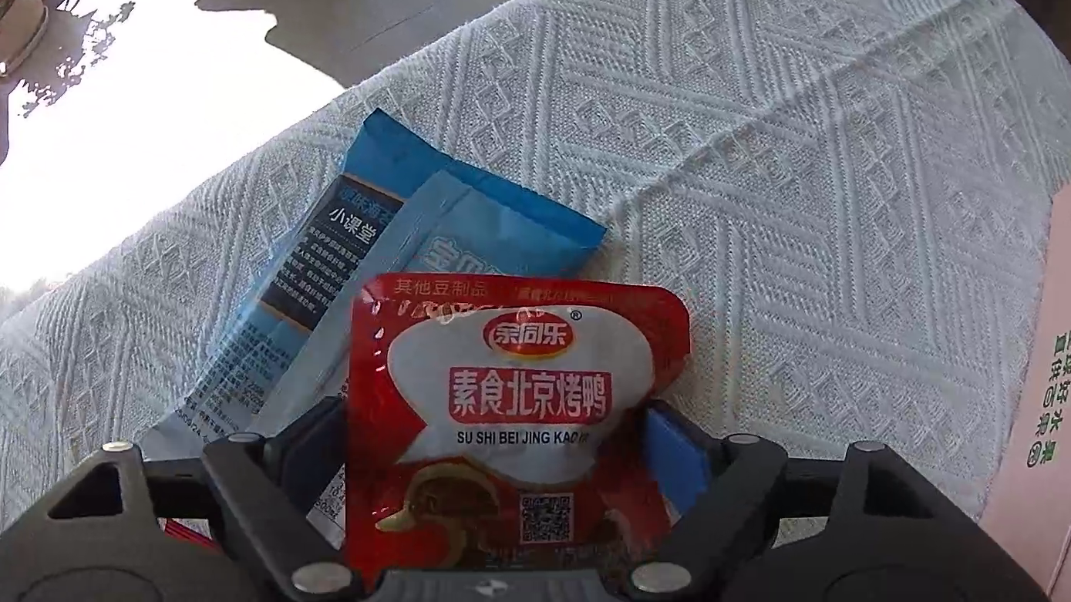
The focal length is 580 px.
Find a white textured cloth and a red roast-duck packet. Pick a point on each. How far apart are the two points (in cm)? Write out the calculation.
White textured cloth: at (817, 130), depth: about 18.3 cm
Red roast-duck packet: at (492, 391), depth: about 12.1 cm
Gap in the image plane: about 14.3 cm
Depth gap = 18.3 - 12.1 = 6.2 cm
Distance = sqrt(gap in the image plane^2 + depth gap^2) = sqrt(14.3^2 + 6.2^2) = 15.6 cm
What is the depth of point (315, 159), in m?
0.21
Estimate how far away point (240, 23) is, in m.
1.03
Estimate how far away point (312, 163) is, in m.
0.21
